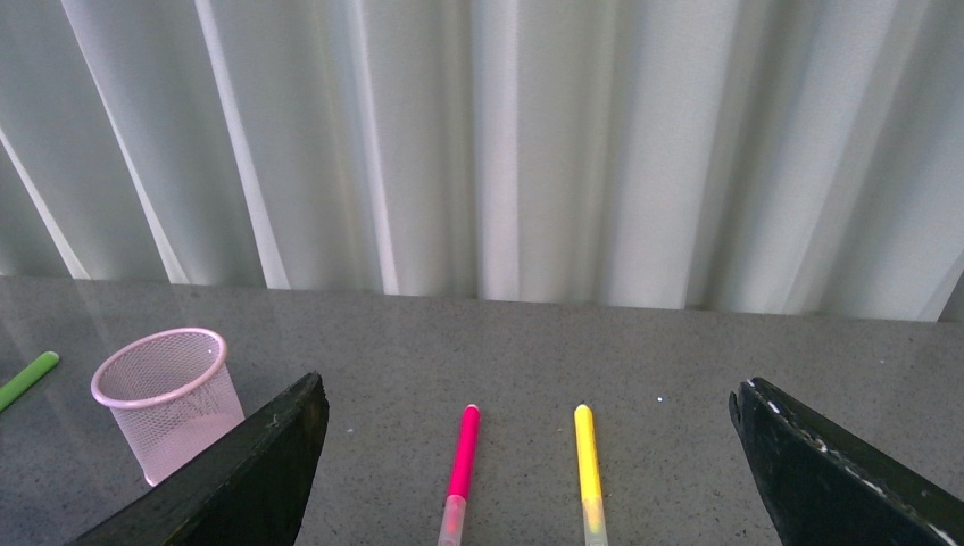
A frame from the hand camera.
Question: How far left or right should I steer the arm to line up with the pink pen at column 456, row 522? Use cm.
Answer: 3 cm to the left, approximately.

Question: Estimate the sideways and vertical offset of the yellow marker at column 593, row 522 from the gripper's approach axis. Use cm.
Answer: Move 7 cm to the right and 26 cm down.

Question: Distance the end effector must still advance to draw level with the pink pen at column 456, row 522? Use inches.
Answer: Looks like 6 in.

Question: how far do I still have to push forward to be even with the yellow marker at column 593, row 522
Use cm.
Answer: Approximately 16 cm.

